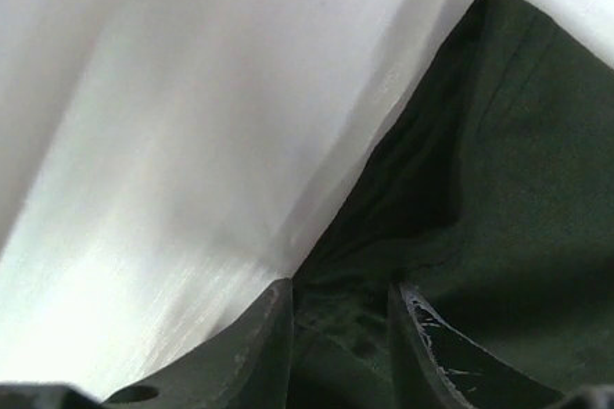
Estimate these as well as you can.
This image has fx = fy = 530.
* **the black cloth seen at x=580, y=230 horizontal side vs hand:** right
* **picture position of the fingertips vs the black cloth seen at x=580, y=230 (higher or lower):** lower
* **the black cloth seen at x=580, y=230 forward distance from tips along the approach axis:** 0.009 meters
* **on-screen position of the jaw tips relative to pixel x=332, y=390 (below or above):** above
